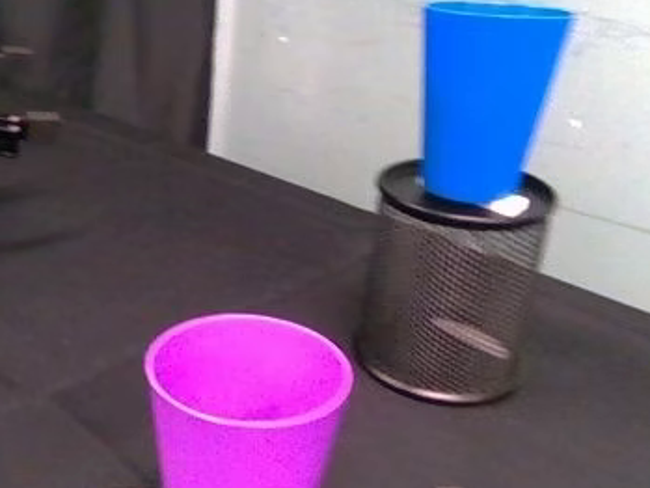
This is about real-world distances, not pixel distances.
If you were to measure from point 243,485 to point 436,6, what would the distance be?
0.230 metres

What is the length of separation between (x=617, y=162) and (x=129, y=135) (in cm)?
49.7

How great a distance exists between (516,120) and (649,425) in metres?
0.165

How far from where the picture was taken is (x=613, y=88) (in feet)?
2.515

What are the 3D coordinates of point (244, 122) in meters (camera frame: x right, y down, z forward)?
(-0.120, -0.180, 1.089)

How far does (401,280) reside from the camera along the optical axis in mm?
354

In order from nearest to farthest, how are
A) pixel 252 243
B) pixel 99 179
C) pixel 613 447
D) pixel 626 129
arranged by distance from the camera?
pixel 613 447 → pixel 252 243 → pixel 99 179 → pixel 626 129

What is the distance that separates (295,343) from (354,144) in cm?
74.6

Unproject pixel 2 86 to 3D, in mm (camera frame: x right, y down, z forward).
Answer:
(-406, -200, 890)

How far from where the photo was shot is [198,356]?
24.8cm

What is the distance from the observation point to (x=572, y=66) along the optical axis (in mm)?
786

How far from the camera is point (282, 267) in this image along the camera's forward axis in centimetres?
49.7

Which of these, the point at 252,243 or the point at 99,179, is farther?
the point at 99,179

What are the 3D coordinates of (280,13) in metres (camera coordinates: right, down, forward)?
(-0.062, -0.309, 1.000)

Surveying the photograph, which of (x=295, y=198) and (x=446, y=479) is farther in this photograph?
(x=295, y=198)

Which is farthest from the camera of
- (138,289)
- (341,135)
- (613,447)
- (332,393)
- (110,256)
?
(341,135)

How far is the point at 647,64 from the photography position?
2.437ft

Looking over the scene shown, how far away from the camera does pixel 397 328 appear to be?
364mm

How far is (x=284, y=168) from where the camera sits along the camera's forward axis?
3.489ft

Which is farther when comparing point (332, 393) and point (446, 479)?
point (446, 479)

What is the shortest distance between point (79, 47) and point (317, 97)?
1.058 feet

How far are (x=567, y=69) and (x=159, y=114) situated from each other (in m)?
0.536

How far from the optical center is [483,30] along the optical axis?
0.306m
